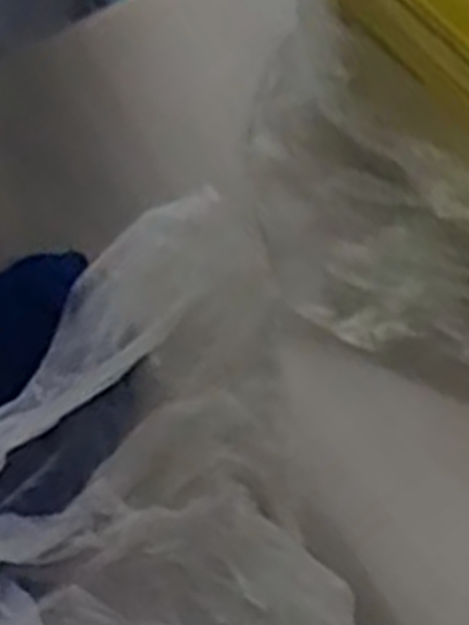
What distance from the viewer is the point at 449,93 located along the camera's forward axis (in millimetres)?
496

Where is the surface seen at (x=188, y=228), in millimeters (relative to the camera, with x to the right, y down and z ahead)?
(-19, -33, 489)

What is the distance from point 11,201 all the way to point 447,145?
0.252m

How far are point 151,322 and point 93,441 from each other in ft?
0.209

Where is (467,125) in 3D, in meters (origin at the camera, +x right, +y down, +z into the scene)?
(0.092, -0.073, 0.487)

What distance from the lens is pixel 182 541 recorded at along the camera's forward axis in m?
0.443

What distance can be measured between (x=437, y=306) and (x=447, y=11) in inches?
4.85

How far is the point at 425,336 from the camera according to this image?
21.02 inches

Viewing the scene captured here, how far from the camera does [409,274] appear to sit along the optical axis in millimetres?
531

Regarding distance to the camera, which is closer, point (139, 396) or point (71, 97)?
point (139, 396)

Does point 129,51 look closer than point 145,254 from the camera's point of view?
No

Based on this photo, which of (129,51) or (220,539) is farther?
(129,51)

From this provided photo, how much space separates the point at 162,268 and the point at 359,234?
3.55 inches

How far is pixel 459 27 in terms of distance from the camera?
0.491 metres

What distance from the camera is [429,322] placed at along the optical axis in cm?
53.5

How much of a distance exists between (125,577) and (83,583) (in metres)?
0.018

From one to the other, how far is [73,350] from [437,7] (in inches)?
7.89

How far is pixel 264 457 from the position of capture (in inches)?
19.94

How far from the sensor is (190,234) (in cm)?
48.8

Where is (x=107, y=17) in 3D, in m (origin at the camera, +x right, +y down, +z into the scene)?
(-0.063, -0.144, 0.611)

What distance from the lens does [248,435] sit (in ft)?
1.664
